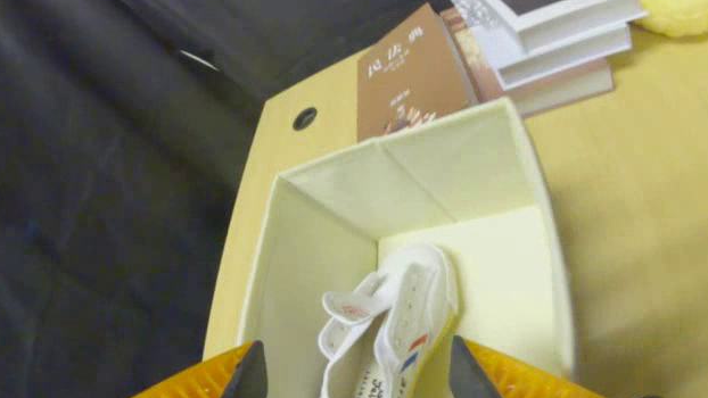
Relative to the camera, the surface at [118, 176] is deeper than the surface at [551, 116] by 0.28 metres.
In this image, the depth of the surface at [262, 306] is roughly 0.25 metres.
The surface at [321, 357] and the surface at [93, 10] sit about 0.92 metres from each other.
